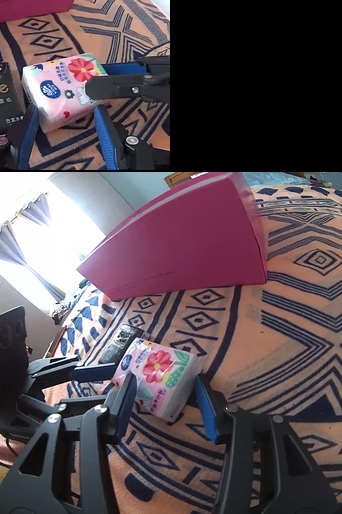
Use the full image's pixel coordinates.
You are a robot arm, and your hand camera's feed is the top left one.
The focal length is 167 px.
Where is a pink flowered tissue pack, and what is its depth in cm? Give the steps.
Location: (63, 89)
Opposite edges: (56, 59), (80, 118)
Size in the image = sqrt((80 - 56)**2 + (118 - 59)**2) = 64 px
True size ~ 5.0 cm
Distance = focal length * true size / size in the image = 167 * 5.0 / 64 = 13.0 cm
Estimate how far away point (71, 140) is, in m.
0.131
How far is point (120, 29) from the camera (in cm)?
25.9
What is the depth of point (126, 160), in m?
0.065
